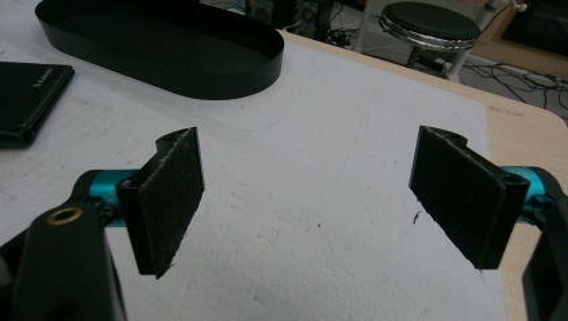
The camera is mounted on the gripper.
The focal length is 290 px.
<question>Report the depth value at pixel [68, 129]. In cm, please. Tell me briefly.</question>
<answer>The z-distance from the camera to pixel [68, 129] is 23.7 centimeters.</answer>
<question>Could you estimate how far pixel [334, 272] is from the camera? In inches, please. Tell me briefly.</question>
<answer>Pixel [334, 272] is at a depth of 6.9 inches.</answer>
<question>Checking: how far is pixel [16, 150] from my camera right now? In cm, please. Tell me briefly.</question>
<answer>The camera sees pixel [16, 150] at a depth of 21.6 centimeters.</answer>
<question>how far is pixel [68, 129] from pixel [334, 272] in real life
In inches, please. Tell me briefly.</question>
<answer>The vector from pixel [334, 272] to pixel [68, 129] has a length of 9.3 inches.</answer>
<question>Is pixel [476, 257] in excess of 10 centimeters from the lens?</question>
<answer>no</answer>
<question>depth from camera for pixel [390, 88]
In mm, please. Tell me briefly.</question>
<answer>Looking through the camera, pixel [390, 88] is about 340 millimeters away.</answer>
